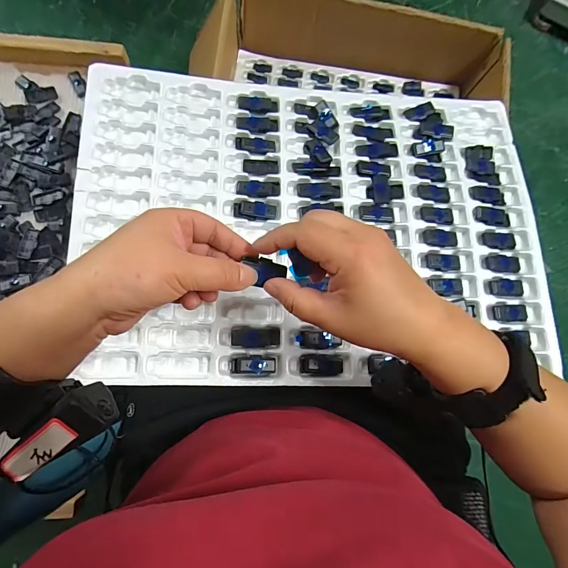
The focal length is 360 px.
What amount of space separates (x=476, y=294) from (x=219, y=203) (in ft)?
0.96

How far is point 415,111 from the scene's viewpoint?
468 mm

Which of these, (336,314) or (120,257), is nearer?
(120,257)

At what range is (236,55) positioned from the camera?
2.662 feet

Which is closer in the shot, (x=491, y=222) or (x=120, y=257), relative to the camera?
(x=120, y=257)

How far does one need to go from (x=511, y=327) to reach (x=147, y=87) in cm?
48.5

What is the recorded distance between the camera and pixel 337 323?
22.5 cm

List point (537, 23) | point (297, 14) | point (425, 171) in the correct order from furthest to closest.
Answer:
point (537, 23), point (297, 14), point (425, 171)

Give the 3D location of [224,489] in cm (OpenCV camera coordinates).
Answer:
(-3.5, 11.9, 20.0)

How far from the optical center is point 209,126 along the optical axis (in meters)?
0.42

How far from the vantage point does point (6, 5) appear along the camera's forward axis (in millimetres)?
942

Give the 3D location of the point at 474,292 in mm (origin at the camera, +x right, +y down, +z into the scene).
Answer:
(203, 10, 397)

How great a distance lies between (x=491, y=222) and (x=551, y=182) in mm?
760

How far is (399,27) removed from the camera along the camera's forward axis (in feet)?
2.50

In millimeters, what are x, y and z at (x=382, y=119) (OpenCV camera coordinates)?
(119, -202, 462)

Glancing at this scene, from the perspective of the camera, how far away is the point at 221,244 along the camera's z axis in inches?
9.91

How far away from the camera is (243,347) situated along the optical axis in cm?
35.8

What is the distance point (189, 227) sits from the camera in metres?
0.23

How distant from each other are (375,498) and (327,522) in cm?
4.2

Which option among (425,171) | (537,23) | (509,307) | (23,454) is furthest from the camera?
(537,23)

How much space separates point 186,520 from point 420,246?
1.121ft

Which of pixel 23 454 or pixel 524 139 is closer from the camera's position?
pixel 23 454

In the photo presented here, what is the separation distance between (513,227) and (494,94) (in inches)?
18.90
